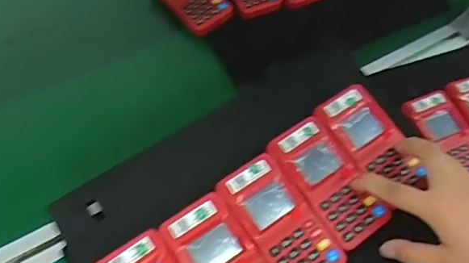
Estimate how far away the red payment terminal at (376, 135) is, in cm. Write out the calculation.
Opposite edges: (340, 91), (423, 187)
Actual size ≈ 12.3 cm
Size in the image = √((423 − 340)² + (187 − 91)²) = 127 px
Focal length ≈ 470 px
Distance from the camera = focal length × actual size ÷ size in the image = 470 × 12.3 ÷ 127 = 45.5 cm
